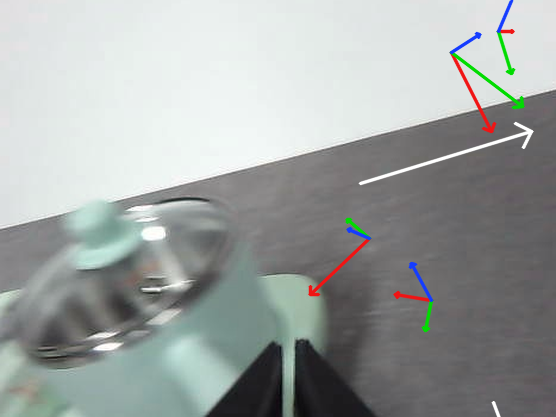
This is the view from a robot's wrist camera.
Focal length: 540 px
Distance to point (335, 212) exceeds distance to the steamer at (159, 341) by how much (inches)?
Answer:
12.7 inches
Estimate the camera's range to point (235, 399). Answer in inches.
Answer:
3.6 inches
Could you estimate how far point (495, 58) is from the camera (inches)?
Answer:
26.2 inches
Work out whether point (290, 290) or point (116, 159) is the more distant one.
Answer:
point (116, 159)
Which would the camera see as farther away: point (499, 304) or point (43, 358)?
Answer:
point (499, 304)
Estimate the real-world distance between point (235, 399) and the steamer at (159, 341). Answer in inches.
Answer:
8.1 inches
